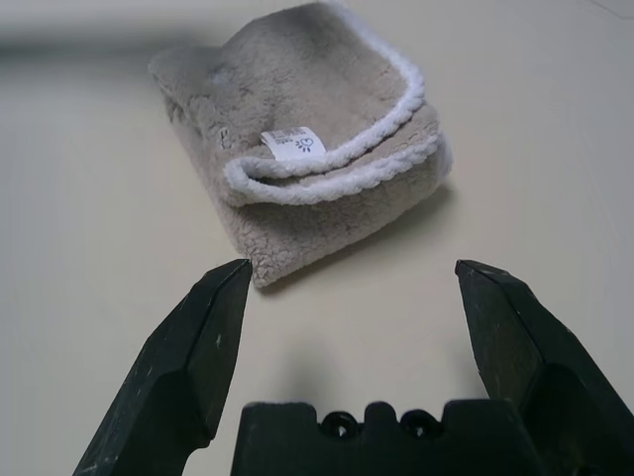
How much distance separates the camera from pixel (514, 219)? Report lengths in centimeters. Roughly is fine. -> 22 centimeters
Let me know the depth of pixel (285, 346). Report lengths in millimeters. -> 171 millimeters
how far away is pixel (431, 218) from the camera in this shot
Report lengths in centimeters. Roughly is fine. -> 21 centimeters
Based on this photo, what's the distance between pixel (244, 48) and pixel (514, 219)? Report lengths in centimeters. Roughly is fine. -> 18 centimeters
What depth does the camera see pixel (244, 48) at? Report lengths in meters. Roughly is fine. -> 0.22 meters
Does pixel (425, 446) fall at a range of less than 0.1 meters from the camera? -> yes
